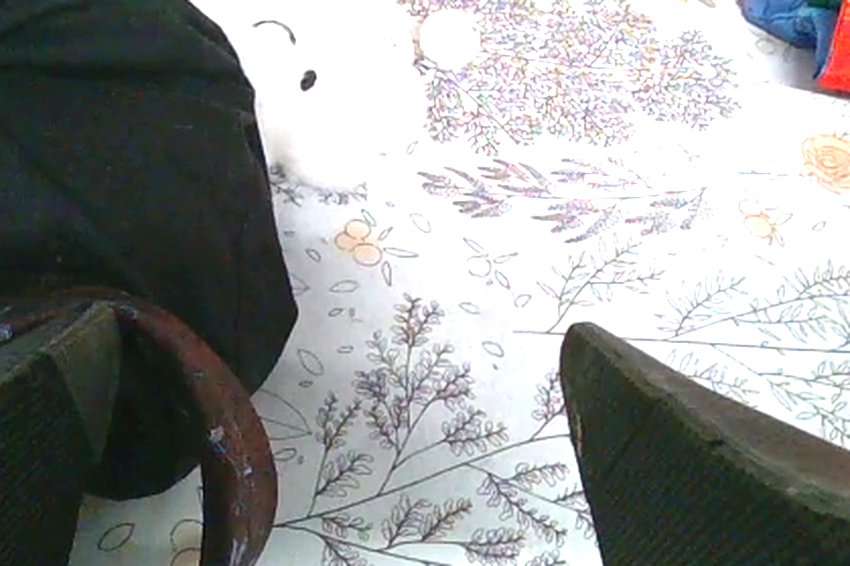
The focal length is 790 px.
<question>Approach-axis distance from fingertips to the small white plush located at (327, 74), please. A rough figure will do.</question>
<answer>I'd say 12 cm.</answer>
